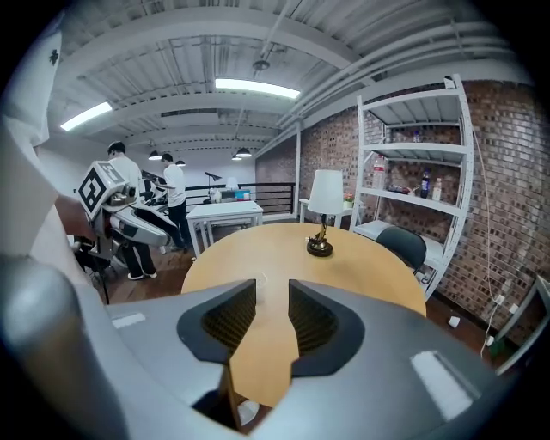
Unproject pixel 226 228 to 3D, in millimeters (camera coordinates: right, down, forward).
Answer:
(-1186, 218, 3070)

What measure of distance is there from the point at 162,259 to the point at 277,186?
3.590 metres

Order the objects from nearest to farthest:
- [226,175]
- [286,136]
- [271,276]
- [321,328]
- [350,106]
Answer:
[321,328], [271,276], [350,106], [286,136], [226,175]

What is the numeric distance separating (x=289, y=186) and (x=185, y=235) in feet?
9.744

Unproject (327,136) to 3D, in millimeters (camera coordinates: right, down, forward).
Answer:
(1106, -1737, 2338)

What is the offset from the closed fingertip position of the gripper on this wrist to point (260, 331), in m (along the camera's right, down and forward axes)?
(-0.028, 0.227, 0.158)

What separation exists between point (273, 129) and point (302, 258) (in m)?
5.148

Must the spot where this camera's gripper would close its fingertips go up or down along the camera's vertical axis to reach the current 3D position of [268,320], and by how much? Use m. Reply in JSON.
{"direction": "down", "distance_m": 0.217}

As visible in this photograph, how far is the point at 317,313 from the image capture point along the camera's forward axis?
72mm

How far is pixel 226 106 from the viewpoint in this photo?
215.3cm

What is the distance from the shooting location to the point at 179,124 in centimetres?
252.2

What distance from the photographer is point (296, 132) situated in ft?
10.598

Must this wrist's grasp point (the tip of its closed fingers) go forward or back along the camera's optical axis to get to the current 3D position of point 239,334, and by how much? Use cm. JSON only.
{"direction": "back", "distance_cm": 2.6}

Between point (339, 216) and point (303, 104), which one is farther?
point (303, 104)

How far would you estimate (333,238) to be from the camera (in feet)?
2.490

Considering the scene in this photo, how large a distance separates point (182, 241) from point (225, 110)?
3381 mm

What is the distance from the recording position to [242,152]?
4.192m

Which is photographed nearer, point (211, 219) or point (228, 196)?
point (211, 219)

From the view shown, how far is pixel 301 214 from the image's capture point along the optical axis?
2.183 meters

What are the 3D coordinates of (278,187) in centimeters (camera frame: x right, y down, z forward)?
(13.0, -102.6, 415.5)

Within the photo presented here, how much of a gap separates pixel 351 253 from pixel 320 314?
645mm

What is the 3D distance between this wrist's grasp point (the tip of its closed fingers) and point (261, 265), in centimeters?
44.6

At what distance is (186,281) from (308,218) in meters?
3.214

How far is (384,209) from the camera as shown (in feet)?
5.029

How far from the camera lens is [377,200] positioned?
1.550m

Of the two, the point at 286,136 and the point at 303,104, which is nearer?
the point at 303,104

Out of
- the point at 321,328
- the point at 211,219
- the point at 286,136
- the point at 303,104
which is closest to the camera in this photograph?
the point at 321,328
